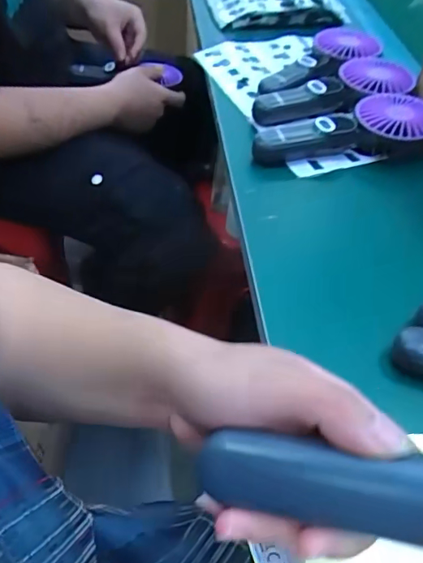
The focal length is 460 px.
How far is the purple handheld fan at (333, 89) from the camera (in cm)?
51.9
